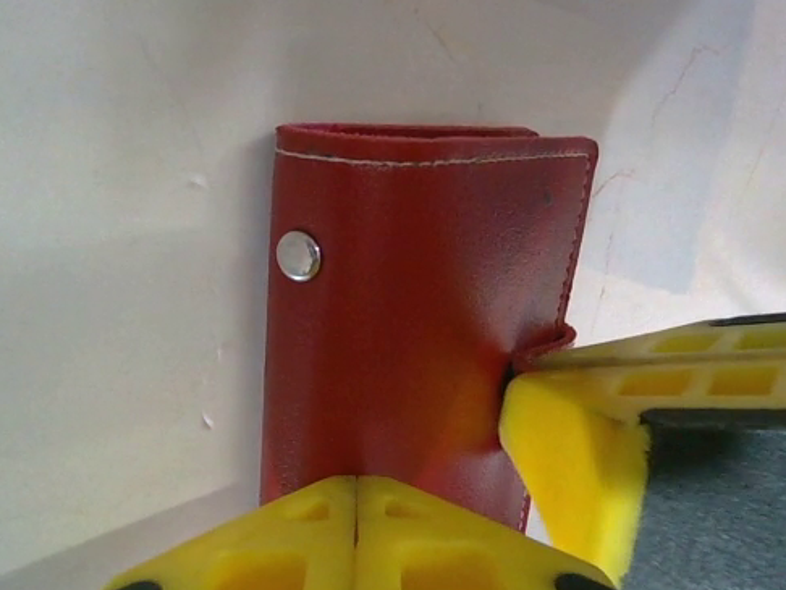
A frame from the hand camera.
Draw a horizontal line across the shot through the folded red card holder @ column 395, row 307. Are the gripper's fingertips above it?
No.
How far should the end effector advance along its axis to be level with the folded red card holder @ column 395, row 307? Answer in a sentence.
The folded red card holder @ column 395, row 307 lies ahead of the gripper tips, along the gripper axis, by 7 millimetres.
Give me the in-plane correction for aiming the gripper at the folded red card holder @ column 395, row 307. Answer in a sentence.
The gripper is lined up with the folded red card holder @ column 395, row 307 once it moves 5 millimetres to the right and 30 millimetres up.
